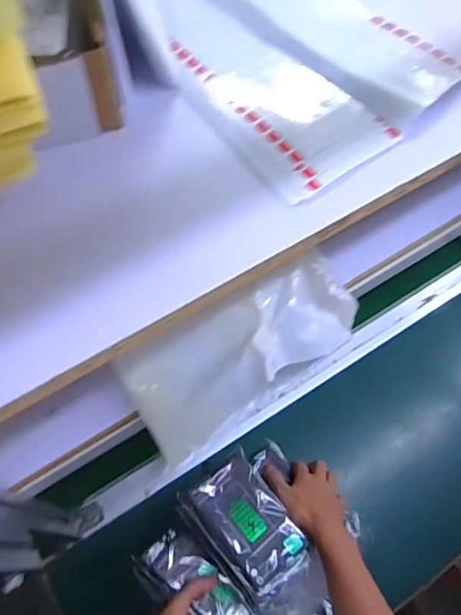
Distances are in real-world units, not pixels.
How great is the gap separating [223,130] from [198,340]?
18.8 cm

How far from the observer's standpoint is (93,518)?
66.2 centimetres

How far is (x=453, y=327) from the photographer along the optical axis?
822mm

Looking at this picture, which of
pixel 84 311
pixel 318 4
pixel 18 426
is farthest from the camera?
pixel 18 426

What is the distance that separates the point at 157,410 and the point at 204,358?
2.66 inches

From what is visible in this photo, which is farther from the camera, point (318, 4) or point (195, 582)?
point (195, 582)

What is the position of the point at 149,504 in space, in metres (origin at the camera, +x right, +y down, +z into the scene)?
(-0.112, 0.272, 0.679)

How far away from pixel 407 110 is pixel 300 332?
19.6 centimetres

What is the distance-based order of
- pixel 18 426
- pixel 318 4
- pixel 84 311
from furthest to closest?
1. pixel 18 426
2. pixel 318 4
3. pixel 84 311

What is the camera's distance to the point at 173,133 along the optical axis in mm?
328

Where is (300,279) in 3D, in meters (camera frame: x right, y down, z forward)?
(0.063, -0.025, 0.453)

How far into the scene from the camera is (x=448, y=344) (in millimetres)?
808

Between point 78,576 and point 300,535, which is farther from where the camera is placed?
point 78,576

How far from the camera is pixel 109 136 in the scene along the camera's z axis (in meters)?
0.320

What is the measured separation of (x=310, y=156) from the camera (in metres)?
0.316

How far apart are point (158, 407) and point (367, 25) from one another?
0.352 metres

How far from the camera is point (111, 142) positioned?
12.50 inches

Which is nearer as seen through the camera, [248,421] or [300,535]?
[300,535]

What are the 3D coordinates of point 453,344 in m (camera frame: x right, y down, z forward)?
(0.359, 0.060, 0.809)

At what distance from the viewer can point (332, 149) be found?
1.050ft

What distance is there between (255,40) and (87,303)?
22.3 centimetres

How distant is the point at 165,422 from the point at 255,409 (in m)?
0.311

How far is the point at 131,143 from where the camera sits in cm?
32.0
